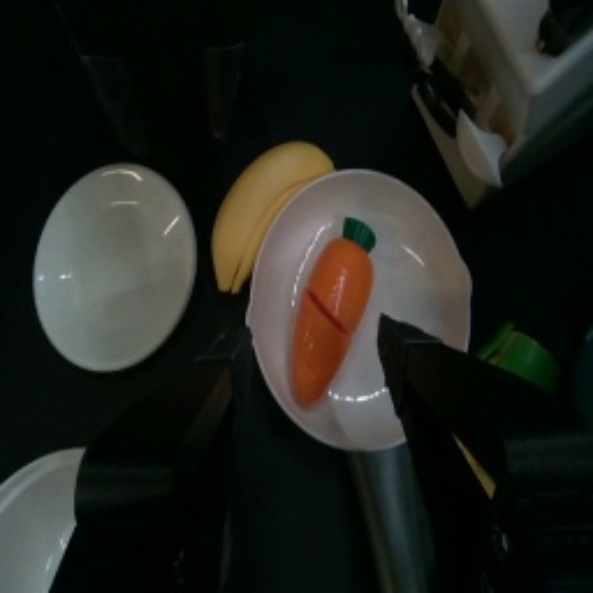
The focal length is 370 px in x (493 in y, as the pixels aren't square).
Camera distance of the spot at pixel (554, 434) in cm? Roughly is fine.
About 7cm
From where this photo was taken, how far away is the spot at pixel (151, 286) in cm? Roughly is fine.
About 23cm
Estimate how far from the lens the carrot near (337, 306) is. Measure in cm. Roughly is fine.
About 20cm
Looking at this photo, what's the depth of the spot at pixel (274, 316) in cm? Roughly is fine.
About 21cm
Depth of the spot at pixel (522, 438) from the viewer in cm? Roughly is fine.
About 7cm
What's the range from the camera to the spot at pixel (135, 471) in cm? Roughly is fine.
About 7cm
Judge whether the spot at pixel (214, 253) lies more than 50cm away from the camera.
No
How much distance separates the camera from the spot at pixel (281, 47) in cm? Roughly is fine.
About 27cm
